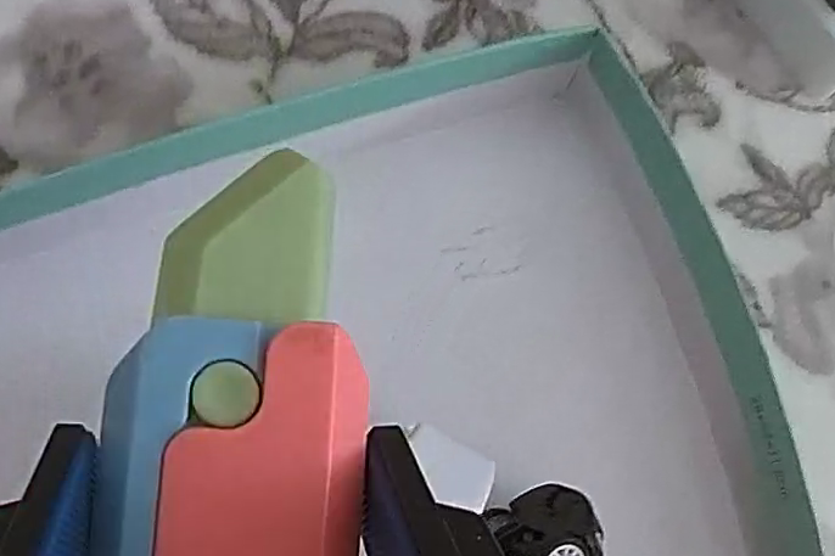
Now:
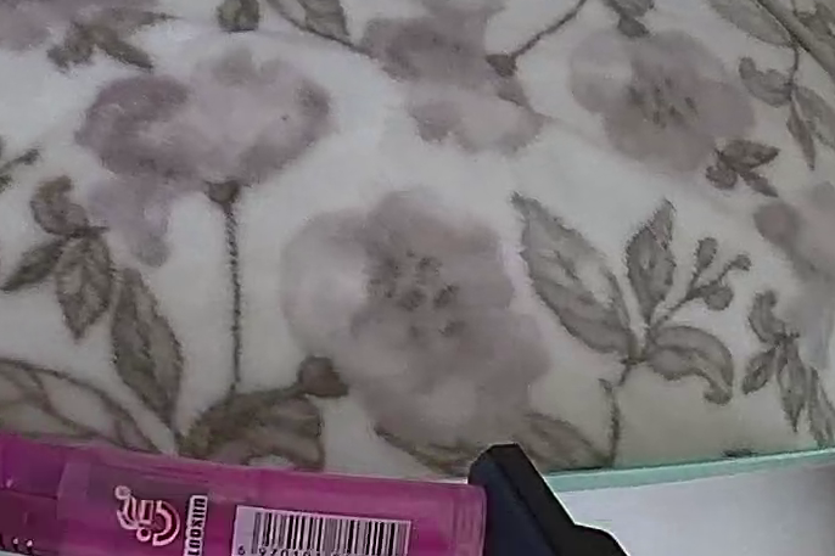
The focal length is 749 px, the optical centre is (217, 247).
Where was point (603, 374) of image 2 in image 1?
[250, 76]
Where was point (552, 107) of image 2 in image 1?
out of view
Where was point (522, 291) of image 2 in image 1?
[158, 38]
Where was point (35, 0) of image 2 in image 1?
out of view
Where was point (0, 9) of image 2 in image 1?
out of view
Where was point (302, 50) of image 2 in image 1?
out of view
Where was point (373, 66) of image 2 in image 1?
out of view
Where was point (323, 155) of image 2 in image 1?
out of view
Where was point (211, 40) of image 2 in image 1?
out of view
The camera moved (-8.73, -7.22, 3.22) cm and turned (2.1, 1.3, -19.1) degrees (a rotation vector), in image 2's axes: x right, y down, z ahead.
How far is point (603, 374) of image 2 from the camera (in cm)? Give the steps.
Match in image 1: (250, 76)
Lens distortion: too large to triangulate
Depth by eye ≈ 18.5 cm
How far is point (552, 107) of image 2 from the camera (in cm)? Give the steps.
Match in image 1: out of view, so can't triangulate
Depth by eye ≈ 21.9 cm
